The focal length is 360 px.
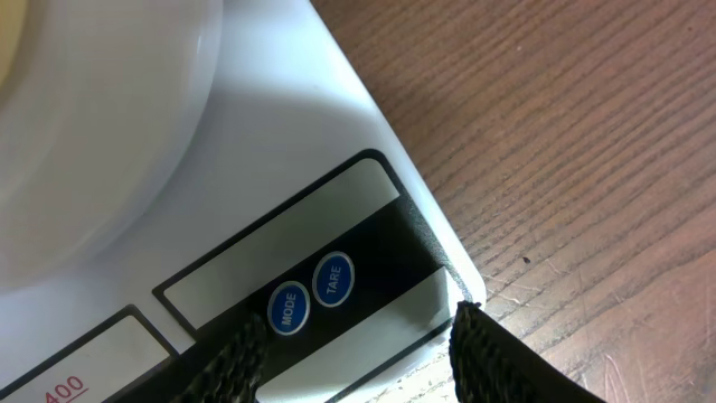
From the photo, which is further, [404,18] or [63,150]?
[404,18]

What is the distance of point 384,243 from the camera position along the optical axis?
0.096 meters

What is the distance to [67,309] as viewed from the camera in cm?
8.8

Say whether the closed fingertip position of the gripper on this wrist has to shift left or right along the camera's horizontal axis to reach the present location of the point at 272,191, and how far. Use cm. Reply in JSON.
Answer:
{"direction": "left", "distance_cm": 2.1}

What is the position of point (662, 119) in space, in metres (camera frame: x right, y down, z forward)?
(0.101, -0.028, 0.120)

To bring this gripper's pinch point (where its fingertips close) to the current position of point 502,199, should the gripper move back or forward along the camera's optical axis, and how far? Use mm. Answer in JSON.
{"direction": "forward", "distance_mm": 22}

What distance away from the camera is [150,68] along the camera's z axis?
2.94 inches

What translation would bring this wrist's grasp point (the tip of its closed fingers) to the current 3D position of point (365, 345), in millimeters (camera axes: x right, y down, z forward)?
(2, 6, 5)

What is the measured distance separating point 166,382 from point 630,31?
158mm

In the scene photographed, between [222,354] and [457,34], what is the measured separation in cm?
10.8

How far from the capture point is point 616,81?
11.8 cm

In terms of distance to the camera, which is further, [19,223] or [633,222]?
[633,222]

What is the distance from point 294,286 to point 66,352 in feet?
0.192

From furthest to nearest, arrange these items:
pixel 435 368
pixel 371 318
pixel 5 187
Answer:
pixel 435 368
pixel 371 318
pixel 5 187

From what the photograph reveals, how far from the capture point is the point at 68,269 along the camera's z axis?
0.083m

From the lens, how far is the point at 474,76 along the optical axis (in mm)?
114

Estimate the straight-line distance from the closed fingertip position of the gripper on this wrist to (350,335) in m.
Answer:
0.005

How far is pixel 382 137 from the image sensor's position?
9.2 centimetres

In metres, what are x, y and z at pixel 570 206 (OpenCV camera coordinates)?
(0.069, 0.002, 0.120)

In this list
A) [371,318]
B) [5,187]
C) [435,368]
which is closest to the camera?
[5,187]

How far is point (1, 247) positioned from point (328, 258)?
0.071 m

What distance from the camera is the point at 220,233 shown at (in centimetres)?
9.0

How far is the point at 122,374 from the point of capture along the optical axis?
0.093 m

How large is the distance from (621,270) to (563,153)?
1.79 inches

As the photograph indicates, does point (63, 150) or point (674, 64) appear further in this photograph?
point (674, 64)

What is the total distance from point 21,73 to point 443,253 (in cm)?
10.1

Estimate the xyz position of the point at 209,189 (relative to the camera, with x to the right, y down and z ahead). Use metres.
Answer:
(-0.037, -0.003, 0.088)
